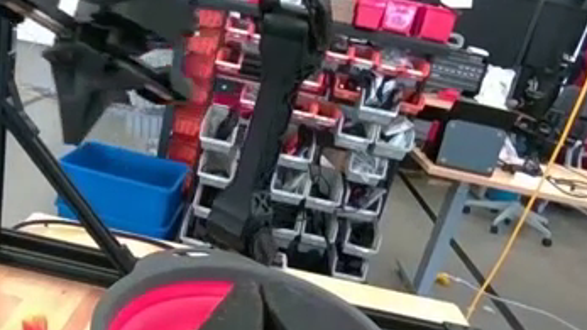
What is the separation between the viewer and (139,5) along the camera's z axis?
0.421 m

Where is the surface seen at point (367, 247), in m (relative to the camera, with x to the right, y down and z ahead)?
(0.345, 0.402, 2.699)

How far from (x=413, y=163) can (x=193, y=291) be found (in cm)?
246.4

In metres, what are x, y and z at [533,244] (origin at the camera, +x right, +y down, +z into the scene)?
(1.858, 0.640, 4.628)

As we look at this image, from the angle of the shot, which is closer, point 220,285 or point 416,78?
point 220,285

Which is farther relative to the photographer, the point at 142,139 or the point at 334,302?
the point at 142,139

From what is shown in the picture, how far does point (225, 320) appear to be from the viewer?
3.28 inches

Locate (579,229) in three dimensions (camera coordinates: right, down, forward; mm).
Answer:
(2538, 599, 5379)

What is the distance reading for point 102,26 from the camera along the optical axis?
1.377ft

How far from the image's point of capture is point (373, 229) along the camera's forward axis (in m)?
2.690

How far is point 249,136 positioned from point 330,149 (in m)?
1.880

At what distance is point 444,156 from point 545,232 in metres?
2.540

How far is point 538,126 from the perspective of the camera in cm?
341.7

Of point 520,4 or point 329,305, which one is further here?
point 520,4

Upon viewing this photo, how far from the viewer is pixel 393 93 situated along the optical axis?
8.634 feet

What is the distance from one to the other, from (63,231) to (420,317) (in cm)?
60.0

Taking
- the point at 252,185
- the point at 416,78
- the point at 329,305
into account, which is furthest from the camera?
the point at 416,78

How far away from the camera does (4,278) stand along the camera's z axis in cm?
68.6

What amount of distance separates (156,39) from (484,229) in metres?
4.543

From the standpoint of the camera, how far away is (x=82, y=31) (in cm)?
41.2

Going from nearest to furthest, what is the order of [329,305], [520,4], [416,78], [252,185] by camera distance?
[329,305]
[252,185]
[416,78]
[520,4]

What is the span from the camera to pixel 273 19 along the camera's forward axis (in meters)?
0.682

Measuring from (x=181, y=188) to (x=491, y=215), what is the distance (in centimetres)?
341.5
